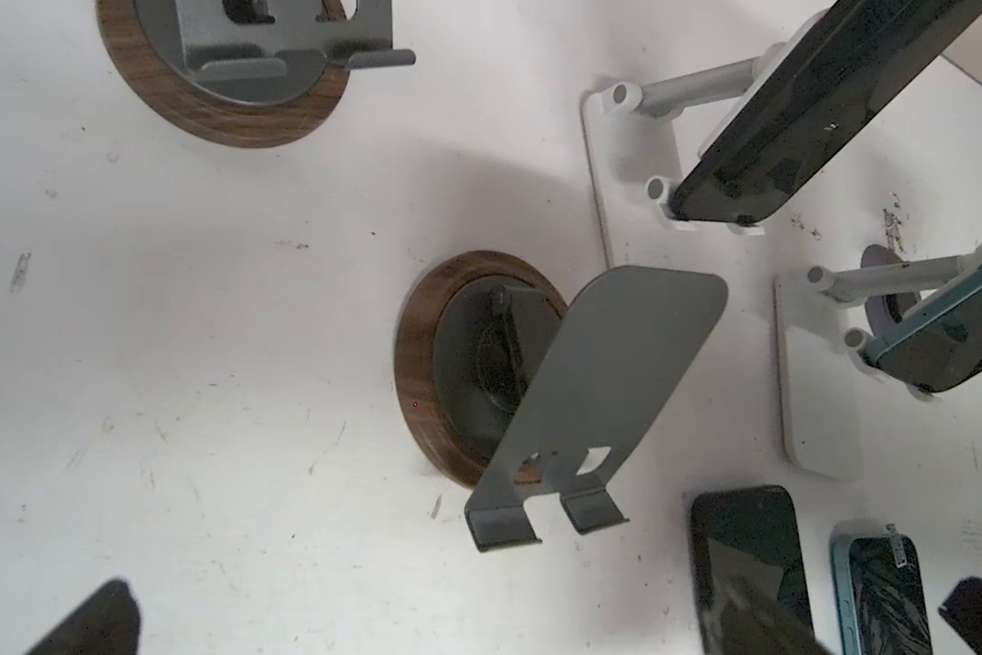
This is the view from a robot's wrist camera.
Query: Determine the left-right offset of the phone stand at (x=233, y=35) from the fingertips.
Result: Left by 5.4cm.
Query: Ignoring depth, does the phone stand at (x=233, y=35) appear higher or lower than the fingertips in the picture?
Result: Higher.
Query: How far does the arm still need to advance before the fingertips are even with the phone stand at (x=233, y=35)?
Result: 11.9cm.
